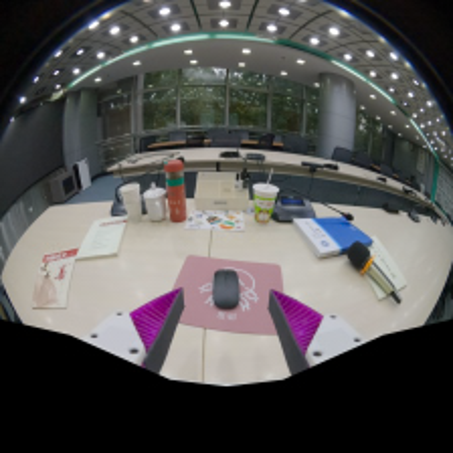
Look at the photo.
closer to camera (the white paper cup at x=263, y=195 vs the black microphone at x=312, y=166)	The white paper cup.
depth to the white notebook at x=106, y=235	53.9 cm.
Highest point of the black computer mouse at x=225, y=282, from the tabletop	2.8 cm.
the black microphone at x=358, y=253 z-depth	41.1 cm.
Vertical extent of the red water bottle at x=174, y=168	21.3 cm.
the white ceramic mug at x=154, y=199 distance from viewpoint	58.6 cm.
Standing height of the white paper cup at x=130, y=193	14.0 cm.
